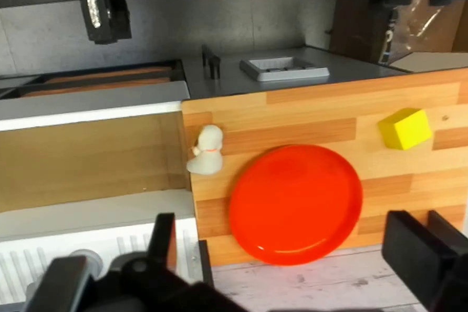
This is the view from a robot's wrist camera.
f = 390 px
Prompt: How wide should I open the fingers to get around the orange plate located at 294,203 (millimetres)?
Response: 176 millimetres.

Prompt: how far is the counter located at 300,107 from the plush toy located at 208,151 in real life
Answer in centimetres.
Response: 13.3 centimetres.

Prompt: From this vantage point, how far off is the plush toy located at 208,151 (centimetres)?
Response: 44.8 centimetres.

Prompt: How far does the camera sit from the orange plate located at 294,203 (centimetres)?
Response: 52.5 centimetres.

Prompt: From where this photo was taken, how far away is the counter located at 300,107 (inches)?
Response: 19.0 inches.

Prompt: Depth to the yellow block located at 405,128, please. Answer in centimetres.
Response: 46.4 centimetres.

